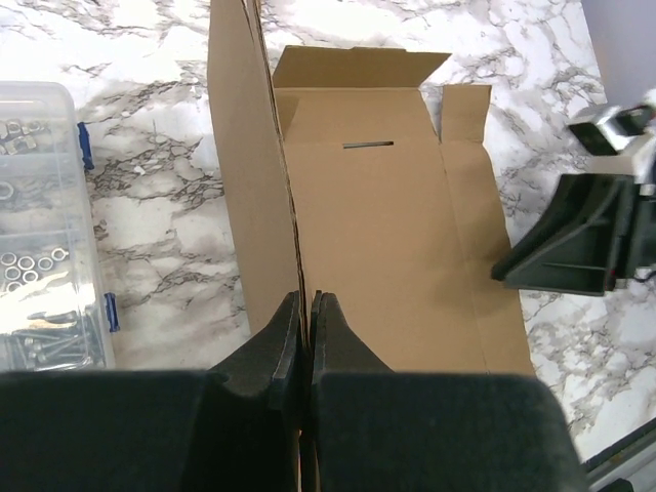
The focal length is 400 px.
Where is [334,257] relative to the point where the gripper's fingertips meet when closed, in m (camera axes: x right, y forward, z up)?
(0.010, 0.217, 0.013)

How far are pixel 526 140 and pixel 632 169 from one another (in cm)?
19.4

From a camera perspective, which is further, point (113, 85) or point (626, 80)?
point (626, 80)

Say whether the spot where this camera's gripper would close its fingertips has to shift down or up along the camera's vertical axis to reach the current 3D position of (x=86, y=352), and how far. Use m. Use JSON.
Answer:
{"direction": "down", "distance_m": 0.049}

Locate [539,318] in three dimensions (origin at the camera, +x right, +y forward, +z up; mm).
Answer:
(248, 476, -80)

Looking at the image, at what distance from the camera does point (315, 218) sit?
0.36 metres

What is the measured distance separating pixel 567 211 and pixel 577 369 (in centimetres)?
24.0

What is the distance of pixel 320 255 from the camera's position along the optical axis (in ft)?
1.18

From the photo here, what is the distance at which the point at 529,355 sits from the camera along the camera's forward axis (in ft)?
1.46

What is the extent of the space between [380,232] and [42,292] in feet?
0.91

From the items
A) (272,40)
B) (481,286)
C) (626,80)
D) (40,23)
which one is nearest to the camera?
(40,23)

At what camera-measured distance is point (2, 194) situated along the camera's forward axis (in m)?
0.28

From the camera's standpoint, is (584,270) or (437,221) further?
(437,221)

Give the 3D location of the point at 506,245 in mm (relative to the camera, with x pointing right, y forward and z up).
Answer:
(195, 446, 6)

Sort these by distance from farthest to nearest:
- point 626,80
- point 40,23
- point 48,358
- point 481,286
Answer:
point 626,80 > point 481,286 > point 40,23 > point 48,358

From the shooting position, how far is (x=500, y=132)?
1.612 feet

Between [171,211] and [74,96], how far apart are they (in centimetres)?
11.4

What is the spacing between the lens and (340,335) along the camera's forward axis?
0.10 metres

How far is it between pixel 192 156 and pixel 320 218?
122 mm

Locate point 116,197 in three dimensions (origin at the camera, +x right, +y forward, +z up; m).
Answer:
(-0.168, 0.312, 0.042)

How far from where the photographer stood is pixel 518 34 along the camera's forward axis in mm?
530

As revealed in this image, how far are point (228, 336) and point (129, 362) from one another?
0.245 feet

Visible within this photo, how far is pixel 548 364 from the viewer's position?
0.47 meters

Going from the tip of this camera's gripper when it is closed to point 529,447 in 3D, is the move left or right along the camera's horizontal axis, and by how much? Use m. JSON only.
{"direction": "right", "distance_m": 0.022}

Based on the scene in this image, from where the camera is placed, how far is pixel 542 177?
511mm

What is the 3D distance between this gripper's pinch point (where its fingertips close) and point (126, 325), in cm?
21.8

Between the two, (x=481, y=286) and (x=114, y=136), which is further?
(x=481, y=286)
